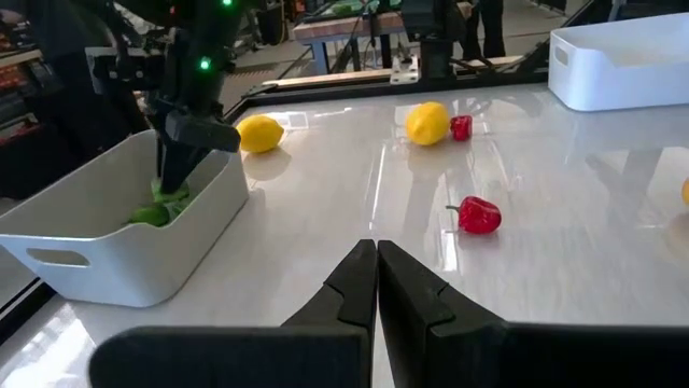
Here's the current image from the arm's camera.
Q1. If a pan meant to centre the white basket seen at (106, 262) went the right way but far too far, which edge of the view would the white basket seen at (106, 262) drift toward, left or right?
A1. Right.

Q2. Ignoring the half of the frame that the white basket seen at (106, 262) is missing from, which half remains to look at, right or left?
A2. Left.

